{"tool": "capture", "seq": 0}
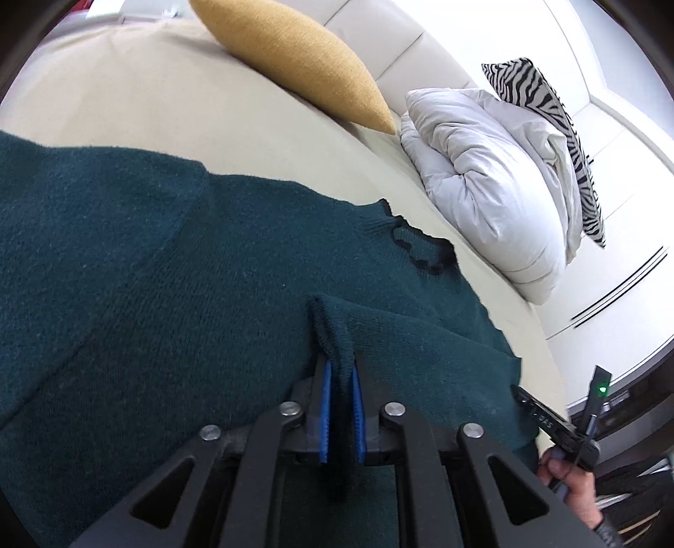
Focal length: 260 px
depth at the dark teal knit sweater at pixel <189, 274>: 9.0 centimeters
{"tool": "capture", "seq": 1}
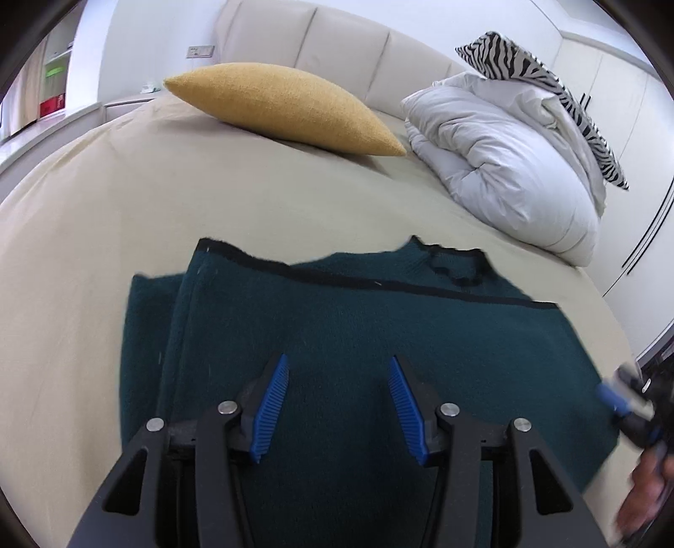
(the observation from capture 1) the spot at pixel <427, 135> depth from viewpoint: 56.0 centimeters
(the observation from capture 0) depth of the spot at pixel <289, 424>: 7.1 centimeters
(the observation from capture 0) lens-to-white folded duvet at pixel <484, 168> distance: 37.0 centimeters
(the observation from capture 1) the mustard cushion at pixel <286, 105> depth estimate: 31.3 centimeters
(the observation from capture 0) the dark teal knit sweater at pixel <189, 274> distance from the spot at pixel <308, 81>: 36.8 centimeters
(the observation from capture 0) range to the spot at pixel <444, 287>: 23.7 centimeters
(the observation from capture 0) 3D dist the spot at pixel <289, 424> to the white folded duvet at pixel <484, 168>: 48.4 centimeters
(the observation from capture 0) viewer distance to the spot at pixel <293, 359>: 10.6 centimeters
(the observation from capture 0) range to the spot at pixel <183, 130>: 12.1 centimeters
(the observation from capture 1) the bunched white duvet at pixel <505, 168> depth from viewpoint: 34.4 centimeters
